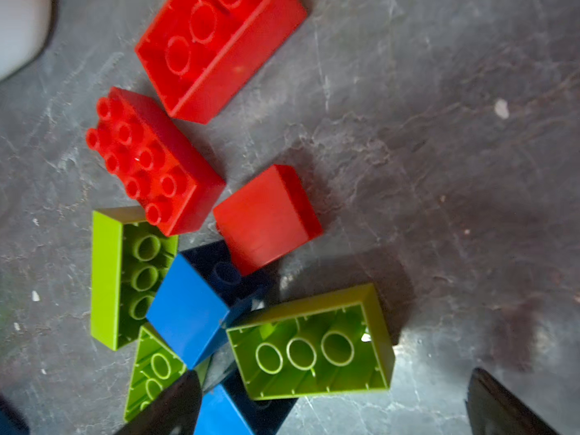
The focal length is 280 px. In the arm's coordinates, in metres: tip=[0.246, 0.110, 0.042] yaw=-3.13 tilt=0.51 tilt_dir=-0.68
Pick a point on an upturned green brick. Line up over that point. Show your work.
Upturned green brick: at (309, 345)
Spot straight below the gripper: (338, 368)
Gap right in the image ≈ -0.015 m
Gap up in the image ≈ 0.003 m
Image right, in the arm's axes = (cos(yaw), sin(yaw)) = (cos(-3.13), sin(-3.13)) = (-1.000, -0.012)
Image up, in the arm's axes = (-sin(yaw), cos(yaw)) = (0.012, -1.000)
Move = gap right · image right + gap up · image up = -0.015 · (-1.000, -0.012) + 0.003 · (0.012, -1.000) = (0.015, -0.003) m
Goal = tip + move = (0.246, 0.110) + (0.015, -0.003) = (0.261, 0.107) m
Distance to move = √(0.015² + (-0.003)²) = 0.015 m
Lined up before moving (within 0.02 m)? 0.015 < 0.02, so yes
